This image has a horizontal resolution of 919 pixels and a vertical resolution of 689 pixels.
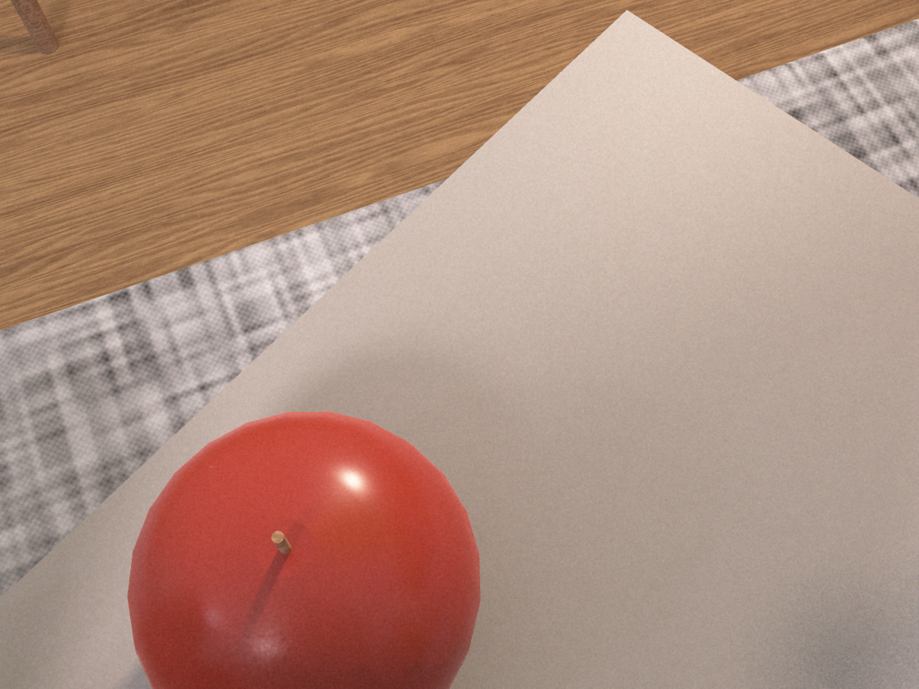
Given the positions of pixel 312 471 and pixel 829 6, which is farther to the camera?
pixel 829 6

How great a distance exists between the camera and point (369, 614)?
0.20m

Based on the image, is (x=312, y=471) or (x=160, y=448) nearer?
(x=312, y=471)

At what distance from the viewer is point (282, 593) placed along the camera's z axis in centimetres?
19.8

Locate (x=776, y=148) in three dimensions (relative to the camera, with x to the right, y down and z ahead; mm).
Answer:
(111, -69, 339)

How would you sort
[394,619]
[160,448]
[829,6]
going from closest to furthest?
1. [394,619]
2. [160,448]
3. [829,6]

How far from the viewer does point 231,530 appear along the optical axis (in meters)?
0.20

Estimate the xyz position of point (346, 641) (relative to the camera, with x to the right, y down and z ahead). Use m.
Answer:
(-0.023, 0.061, 0.198)

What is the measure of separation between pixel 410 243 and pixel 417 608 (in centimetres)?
14.7

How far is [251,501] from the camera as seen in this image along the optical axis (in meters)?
0.21

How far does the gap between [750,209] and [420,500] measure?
0.574 feet

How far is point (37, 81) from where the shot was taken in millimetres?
1235

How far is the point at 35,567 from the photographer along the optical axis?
275mm

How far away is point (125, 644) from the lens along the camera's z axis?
10.51 inches

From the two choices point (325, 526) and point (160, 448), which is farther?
point (160, 448)

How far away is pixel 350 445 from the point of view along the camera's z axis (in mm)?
219

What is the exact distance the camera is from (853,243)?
323 mm

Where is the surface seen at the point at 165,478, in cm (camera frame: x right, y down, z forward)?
(-8.7, 4.0, 28.7)

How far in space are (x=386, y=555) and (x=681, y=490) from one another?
0.12 m

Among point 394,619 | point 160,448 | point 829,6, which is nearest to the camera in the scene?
point 394,619

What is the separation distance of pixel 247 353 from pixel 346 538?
11.6 cm

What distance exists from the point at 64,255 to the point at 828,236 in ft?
3.28
